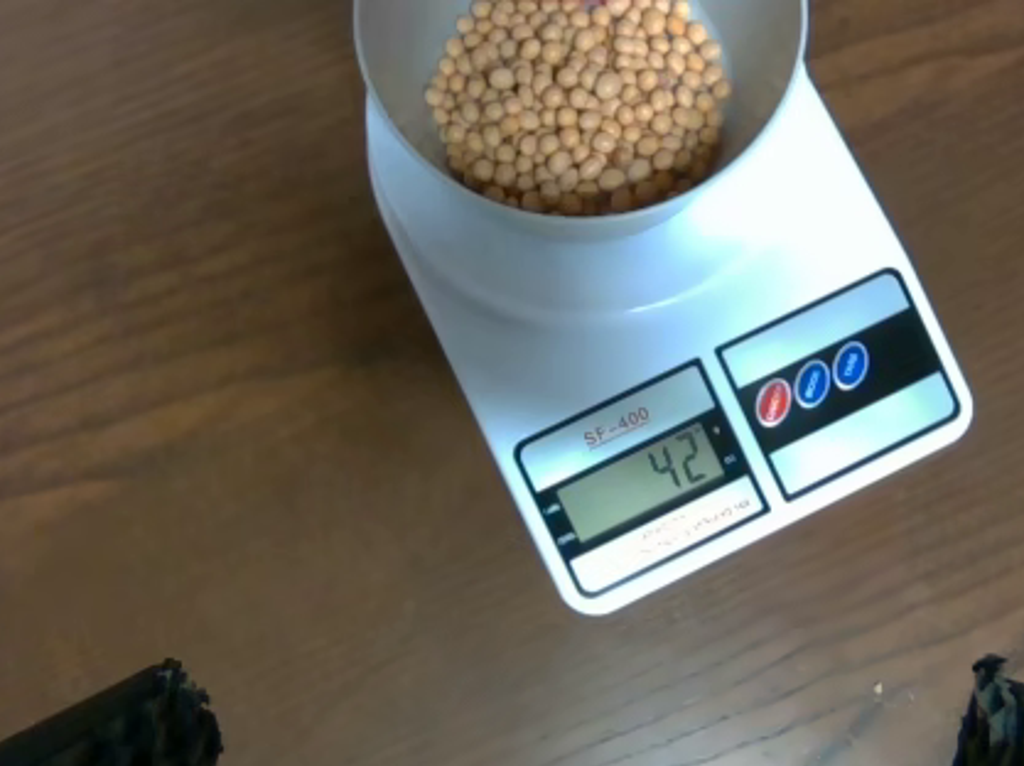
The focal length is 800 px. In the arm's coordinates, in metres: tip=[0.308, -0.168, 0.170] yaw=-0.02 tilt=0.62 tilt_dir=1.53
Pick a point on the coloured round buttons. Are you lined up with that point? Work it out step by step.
Coloured round buttons: pixel (816, 381)
Where the gripper would land, going straight down: (578, 626)
Offset right in the image ~ 0.076 m
Offset up in the image ~ 0.081 m
Image right, in the arm's axes = (cos(yaw), sin(yaw)) = (cos(-0.02), sin(-0.02)) = (1.000, -0.020)
Image up, in the arm's axes = (-sin(yaw), cos(yaw)) = (0.020, 1.000)
Move = offset right * image right + offset up * image up = 0.076 * (1.000, -0.020) + 0.081 * (0.020, 1.000) = (0.078, 0.079) m
Target = tip + move = (0.308, -0.168) + (0.078, 0.079) = (0.386, -0.089) m
Distance to move = sqrt(0.078**2 + 0.079**2) = 0.111 m
Lined up (within 0.02 m)? 0.111 >= 0.02, so no
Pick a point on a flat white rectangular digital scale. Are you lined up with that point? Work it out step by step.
Flat white rectangular digital scale: pixel (475, 293)
Where the gripper would land, going straight down: (578, 626)
Offset right in the image ~ -0.033 m
Offset up in the image ~ 0.104 m
Image right, in the arm's axes = (cos(yaw), sin(yaw)) = (cos(-0.02), sin(-0.02)) = (1.000, -0.020)
Image up, in the arm's axes = (-sin(yaw), cos(yaw)) = (0.020, 1.000)
Move = offset right * image right + offset up * image up = -0.033 * (1.000, -0.020) + 0.104 * (0.020, 1.000) = (-0.031, 0.105) m
Target = tip + move = (0.308, -0.168) + (-0.031, 0.105) = (0.277, -0.063) m
Distance to move = sqrt((-0.031)**2 + 0.105**2) = 0.109 m
Lined up (within 0.02 m)? 0.109 >= 0.02, so no
